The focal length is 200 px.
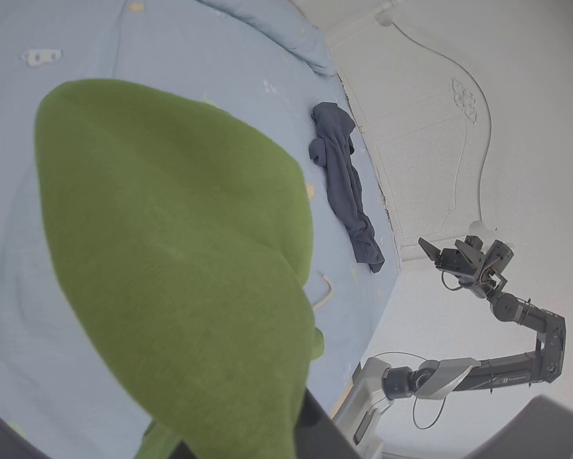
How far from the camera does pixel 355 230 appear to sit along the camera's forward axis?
49.2 cm

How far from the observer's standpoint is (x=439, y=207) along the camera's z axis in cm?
85.6

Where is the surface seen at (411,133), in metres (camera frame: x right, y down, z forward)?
(0.614, -0.472, 0.870)

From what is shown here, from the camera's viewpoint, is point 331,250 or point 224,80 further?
point 331,250

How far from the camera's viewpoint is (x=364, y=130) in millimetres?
1000

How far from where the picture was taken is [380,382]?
411 millimetres

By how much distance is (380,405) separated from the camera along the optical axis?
383 millimetres

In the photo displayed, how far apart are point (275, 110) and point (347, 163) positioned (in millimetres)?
265

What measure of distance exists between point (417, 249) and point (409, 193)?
279mm

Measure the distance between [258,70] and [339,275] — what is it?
0.476m

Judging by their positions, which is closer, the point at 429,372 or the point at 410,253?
the point at 429,372

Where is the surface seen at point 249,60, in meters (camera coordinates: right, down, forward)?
(-0.069, -0.362, 0.356)

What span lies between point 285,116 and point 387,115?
80.4cm

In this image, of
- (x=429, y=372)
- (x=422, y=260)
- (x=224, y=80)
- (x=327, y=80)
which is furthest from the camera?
(x=422, y=260)

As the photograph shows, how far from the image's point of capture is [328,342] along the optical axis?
34.3 centimetres

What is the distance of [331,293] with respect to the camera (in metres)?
0.379

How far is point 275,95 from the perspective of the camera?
0.396 metres

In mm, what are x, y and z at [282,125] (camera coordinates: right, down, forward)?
(-4, -208, 384)

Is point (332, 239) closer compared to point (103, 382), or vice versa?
point (103, 382)

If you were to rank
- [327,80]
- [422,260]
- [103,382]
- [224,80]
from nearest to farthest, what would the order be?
[103,382] < [224,80] < [327,80] < [422,260]

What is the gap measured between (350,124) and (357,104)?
594 mm

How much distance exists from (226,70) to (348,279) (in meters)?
0.492

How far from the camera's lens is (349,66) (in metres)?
0.958
